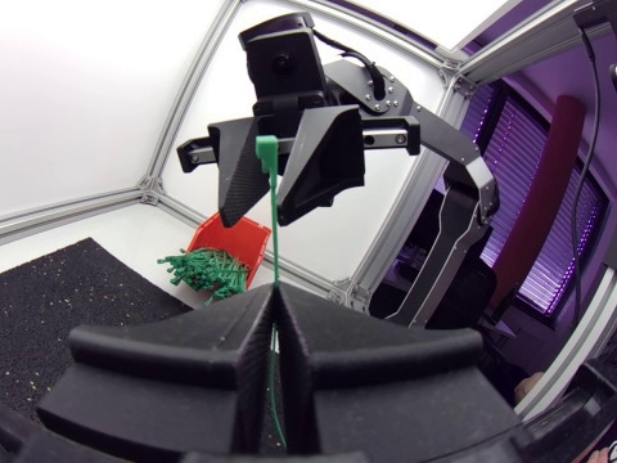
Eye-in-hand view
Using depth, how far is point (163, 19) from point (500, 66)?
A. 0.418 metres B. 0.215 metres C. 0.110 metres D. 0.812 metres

D

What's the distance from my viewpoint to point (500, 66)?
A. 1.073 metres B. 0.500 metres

B

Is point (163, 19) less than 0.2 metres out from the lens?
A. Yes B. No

B

